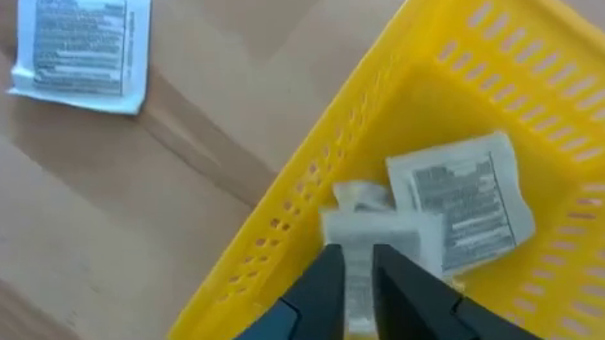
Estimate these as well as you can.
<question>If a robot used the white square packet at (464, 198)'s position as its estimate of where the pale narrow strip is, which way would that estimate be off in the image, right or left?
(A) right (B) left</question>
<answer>A</answer>
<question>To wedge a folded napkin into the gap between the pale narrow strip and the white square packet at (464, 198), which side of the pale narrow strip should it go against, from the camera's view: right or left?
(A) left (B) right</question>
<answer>B</answer>
